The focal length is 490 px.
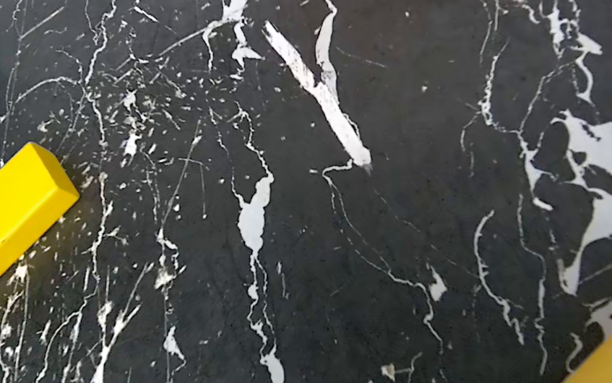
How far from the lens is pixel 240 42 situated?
0.216m

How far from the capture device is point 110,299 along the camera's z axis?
0.196m

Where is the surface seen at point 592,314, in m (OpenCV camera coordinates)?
(0.088, 0.035, 0.147)

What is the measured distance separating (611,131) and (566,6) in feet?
0.164

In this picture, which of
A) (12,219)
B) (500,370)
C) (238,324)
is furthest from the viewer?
(12,219)

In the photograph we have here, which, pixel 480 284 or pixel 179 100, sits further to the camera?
pixel 179 100

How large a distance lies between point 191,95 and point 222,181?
43 millimetres

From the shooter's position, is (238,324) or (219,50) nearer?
(238,324)

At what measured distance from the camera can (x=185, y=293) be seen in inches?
7.40

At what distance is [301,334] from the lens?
0.171 metres

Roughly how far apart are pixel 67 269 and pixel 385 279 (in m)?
0.131

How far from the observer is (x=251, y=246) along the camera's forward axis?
186 mm

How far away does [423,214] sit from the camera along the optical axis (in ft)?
0.559

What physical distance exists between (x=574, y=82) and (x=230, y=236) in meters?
0.137

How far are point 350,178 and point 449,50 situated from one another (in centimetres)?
6.1

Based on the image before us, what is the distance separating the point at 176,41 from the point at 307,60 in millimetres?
66

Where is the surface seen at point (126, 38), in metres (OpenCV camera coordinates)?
(-0.087, -0.069, 0.236)

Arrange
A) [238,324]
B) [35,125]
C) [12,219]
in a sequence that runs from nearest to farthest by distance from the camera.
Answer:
[238,324] < [12,219] < [35,125]

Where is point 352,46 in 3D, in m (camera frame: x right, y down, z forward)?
(0.019, -0.056, 0.199)

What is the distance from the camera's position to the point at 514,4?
18.4cm

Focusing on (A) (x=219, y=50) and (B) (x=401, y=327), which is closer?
(B) (x=401, y=327)

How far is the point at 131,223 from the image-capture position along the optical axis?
8.03 inches

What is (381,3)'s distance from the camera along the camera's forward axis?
7.91 inches
